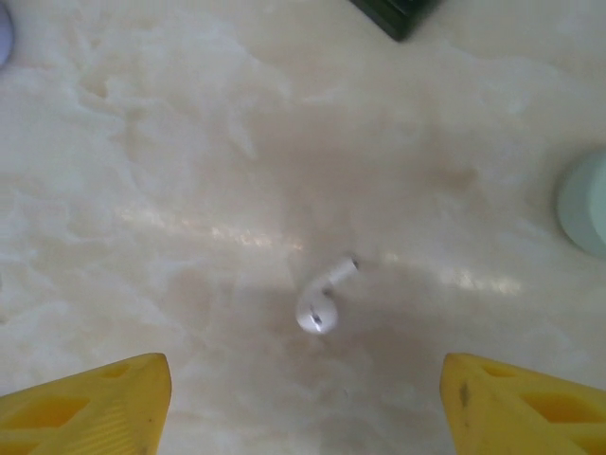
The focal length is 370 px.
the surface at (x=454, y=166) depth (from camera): 14cm
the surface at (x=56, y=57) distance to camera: 16cm
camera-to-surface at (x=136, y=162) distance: 16cm
